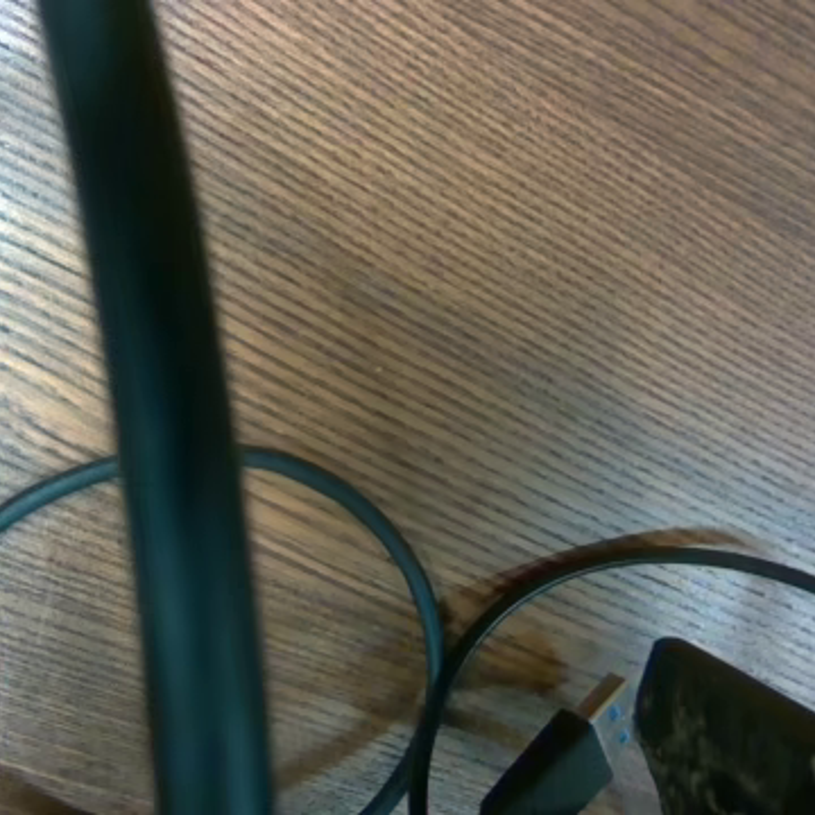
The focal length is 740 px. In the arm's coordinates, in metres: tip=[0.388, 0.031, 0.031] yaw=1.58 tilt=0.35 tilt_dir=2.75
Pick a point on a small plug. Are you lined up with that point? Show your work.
Small plug: pixel (558, 755)
Going straight down, the gripper lands at: (263, 558)
Error right in the image ~ 0.059 m
Error up in the image ~ -0.042 m
Image right, in the arm's axes = (cos(yaw), sin(yaw)) = (cos(1.58), sin(1.58)) = (-0.009, 1.000)
Image up, in the arm's axes = (-sin(yaw), cos(yaw)) = (-1.000, -0.009)
Move = error right * image right + error up * image up = 0.059 * (-0.009, 1.000) + (-0.042) * (-1.000, -0.009) = (0.041, 0.059) m
New position = tip + move = (0.388, 0.031) + (0.041, 0.059) = (0.429, 0.090) m
Distance to move = sqrt(0.041**2 + 0.059**2) = 0.072 m
Lined up (within 0.02 m)? 0.072 >= 0.02, so no
